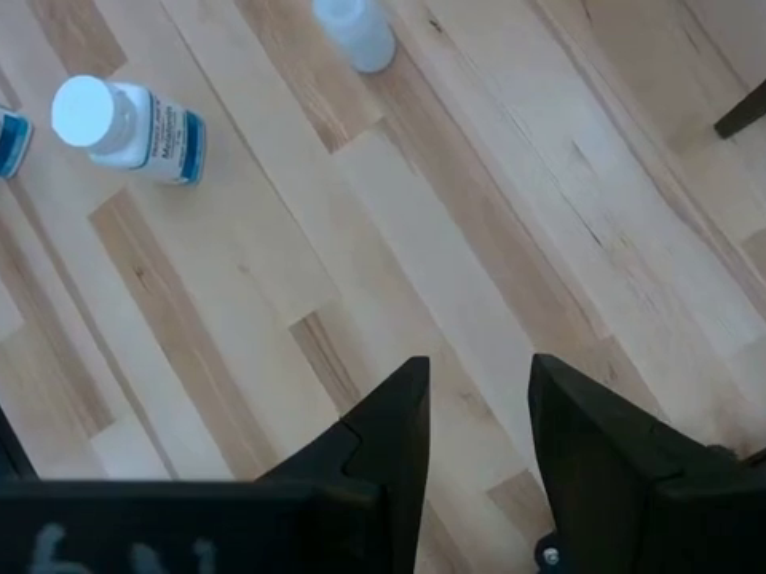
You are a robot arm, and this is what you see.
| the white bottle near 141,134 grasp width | 1.9 inches |
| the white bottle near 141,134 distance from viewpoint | 11.7 inches |
